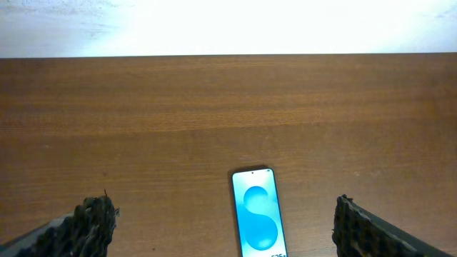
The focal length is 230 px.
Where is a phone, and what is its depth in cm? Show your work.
Position in the image: (260, 231)
Edge pixels: (237, 217), (280, 211)
Apparent size = sqrt((280 - 237)^2 + (217 - 211)^2) = 43 px
Real size ≈ 7.5 cm
Depth = focal length * real size / apparent size = 230 * 7.5 / 43 = 40.1 cm
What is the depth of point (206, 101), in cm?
43.6
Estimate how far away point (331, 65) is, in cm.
48.6
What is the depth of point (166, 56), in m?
0.448
